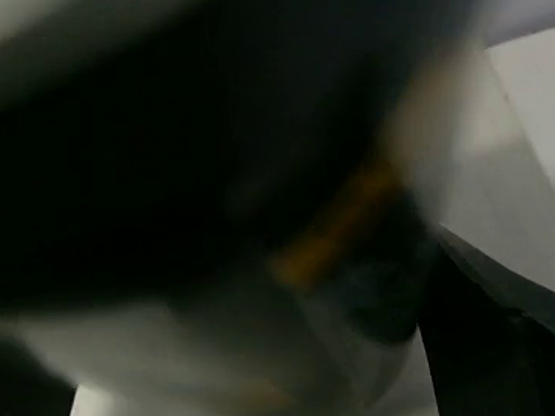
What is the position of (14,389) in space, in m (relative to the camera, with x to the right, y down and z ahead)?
(-0.045, 0.031, 0.105)

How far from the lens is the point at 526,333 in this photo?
8.2 centimetres

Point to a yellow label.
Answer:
[339, 225]

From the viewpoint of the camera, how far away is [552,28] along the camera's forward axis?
0.577 meters

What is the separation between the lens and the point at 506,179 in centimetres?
52.9

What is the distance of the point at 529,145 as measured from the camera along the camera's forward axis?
53.8 centimetres

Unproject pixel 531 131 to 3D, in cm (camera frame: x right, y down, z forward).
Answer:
(22.9, -6.9, 54.2)

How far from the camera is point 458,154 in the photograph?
1.782ft

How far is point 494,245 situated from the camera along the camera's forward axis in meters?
0.510

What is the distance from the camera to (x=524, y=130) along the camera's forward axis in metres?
0.543

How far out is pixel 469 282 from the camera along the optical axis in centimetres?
10.4
